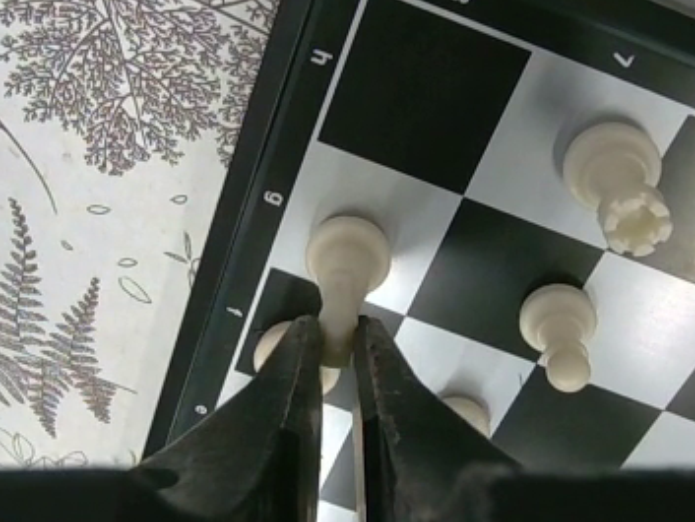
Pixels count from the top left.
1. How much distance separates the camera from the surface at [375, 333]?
14 centimeters
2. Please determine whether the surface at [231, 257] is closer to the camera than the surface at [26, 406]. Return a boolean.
True
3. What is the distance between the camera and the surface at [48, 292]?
20 centimeters
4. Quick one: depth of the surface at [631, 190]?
13 centimeters
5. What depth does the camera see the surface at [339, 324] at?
15 centimeters
